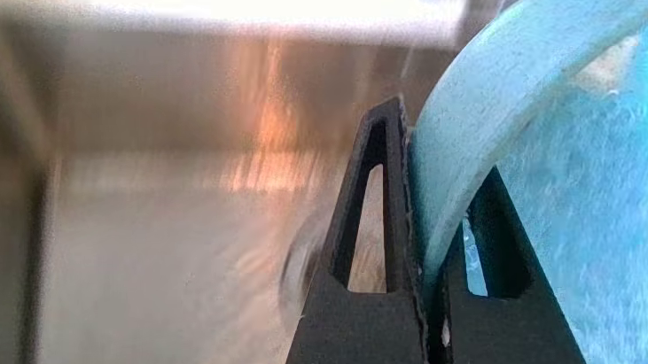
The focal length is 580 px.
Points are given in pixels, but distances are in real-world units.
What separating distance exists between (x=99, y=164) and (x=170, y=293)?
11.1 cm

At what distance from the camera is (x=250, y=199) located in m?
0.49

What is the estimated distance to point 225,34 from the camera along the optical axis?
12.52 inches

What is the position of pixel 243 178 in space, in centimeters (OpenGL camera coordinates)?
(-6.7, 0.4, -48.8)

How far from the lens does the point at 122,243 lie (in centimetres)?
45.2

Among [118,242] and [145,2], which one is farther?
[118,242]

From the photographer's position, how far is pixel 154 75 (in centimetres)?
34.4

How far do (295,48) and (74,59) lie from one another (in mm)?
122

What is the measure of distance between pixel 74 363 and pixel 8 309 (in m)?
0.08

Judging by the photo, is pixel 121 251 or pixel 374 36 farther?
pixel 121 251

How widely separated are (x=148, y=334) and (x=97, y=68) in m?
0.21

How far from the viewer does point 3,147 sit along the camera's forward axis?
33.2 centimetres

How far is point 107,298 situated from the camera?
437 millimetres

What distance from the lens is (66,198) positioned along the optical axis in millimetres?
445

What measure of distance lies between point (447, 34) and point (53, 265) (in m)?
0.32

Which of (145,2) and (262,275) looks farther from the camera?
(262,275)

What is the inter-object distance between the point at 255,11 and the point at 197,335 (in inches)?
10.01

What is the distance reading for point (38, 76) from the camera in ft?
1.06

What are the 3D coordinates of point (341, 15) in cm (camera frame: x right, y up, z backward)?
(1.1, 9.7, -33.1)

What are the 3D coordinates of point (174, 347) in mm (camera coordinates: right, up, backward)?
(-110, -122, -440)

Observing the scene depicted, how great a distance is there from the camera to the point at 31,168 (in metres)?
0.39
